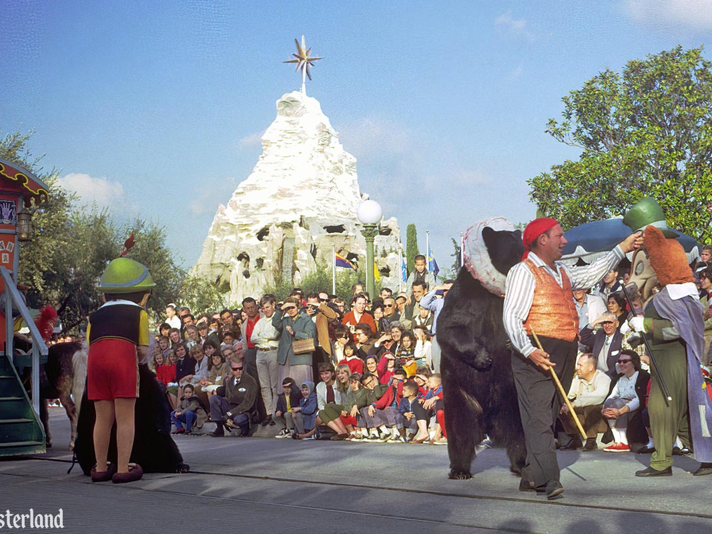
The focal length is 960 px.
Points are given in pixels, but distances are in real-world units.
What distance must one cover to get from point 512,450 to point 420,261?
6928 millimetres

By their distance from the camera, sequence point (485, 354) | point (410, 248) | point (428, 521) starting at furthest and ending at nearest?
point (410, 248) → point (485, 354) → point (428, 521)

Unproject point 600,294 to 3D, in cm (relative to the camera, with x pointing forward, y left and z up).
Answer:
(1291, -331, -37)

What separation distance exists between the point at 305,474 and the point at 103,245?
34.9m

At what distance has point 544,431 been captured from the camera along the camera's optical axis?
6.74 metres

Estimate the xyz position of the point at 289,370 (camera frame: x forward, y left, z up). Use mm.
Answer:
(13752, 945, -1475)

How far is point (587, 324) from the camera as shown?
1159 cm

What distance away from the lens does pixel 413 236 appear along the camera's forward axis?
60.4 metres

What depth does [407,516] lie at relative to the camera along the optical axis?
6105mm

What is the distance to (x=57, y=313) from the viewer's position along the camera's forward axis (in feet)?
44.2

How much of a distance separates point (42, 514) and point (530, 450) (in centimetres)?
336

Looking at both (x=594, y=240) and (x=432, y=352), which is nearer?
(x=432, y=352)

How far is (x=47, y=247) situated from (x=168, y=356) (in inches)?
677

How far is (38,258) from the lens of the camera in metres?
32.1

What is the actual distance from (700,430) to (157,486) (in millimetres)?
4350

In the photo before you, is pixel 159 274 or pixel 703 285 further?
pixel 159 274

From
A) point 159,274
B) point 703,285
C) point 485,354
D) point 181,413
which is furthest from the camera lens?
point 159,274

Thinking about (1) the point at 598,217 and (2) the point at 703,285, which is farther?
(1) the point at 598,217

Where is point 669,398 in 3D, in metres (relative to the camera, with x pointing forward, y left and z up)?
(7.47, -2.45, -1.03)

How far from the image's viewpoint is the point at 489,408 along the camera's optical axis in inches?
304

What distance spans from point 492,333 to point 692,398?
164 centimetres

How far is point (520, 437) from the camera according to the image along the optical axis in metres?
7.69

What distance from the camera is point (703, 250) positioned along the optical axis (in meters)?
12.6
